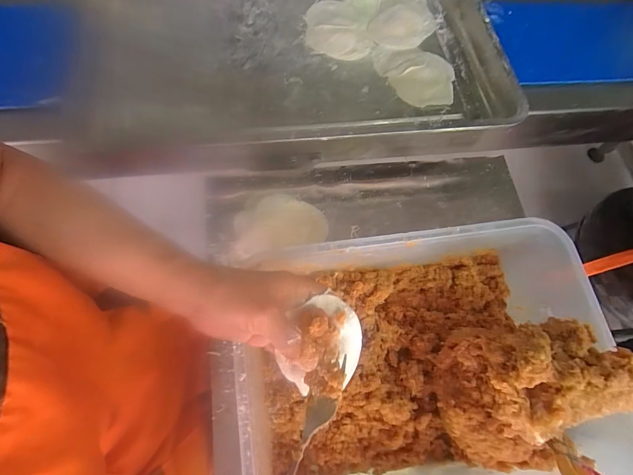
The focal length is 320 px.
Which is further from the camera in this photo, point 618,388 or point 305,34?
point 305,34

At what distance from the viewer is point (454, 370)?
1.221 feet

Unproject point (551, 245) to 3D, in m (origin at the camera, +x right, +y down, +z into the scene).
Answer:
(0.271, 0.009, 0.374)

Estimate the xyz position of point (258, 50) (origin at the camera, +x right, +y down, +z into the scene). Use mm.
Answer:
(-89, -288, 499)

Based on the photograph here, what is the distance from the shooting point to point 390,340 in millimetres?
403

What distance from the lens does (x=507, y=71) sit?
1.531ft

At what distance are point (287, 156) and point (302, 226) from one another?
0.139m

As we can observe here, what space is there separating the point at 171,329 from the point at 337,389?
25.4 centimetres

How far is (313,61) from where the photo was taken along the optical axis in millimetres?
501

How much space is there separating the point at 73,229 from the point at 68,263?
0.100ft

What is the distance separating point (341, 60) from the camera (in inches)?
19.71

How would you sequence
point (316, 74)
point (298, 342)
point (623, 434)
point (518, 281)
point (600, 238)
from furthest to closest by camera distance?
point (600, 238), point (316, 74), point (518, 281), point (623, 434), point (298, 342)

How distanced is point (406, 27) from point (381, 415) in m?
0.565

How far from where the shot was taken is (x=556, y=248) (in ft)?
1.221

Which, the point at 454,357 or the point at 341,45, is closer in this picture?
the point at 454,357

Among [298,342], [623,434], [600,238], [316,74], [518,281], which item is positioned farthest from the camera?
[600,238]

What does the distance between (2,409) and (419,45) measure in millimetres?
632

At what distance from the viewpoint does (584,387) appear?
0.904 ft

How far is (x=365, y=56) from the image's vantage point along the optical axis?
507 millimetres

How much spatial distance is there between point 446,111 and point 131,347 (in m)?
0.510

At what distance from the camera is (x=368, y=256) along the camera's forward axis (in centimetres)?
37.2

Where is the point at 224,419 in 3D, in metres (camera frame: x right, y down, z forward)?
(-0.131, 0.259, 0.463)

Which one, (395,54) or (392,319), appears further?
(395,54)
